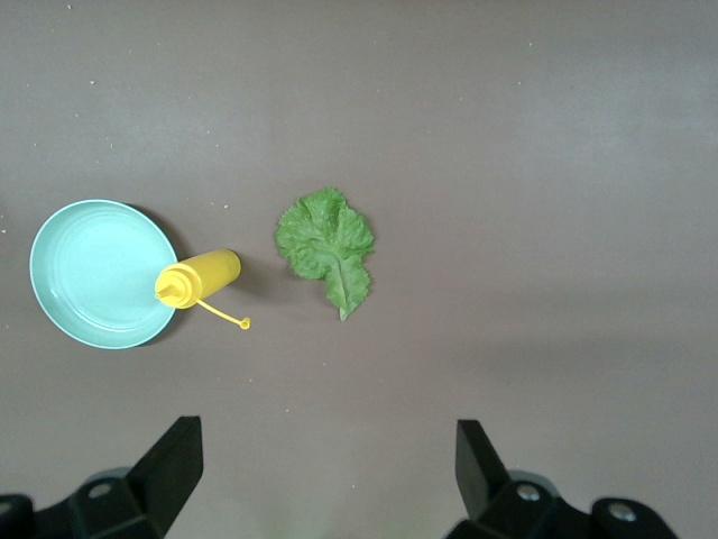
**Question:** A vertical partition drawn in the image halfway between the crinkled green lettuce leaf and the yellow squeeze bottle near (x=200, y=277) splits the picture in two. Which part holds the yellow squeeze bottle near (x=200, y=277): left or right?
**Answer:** Left.

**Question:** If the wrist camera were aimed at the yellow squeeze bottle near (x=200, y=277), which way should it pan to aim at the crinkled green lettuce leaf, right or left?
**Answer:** Right.

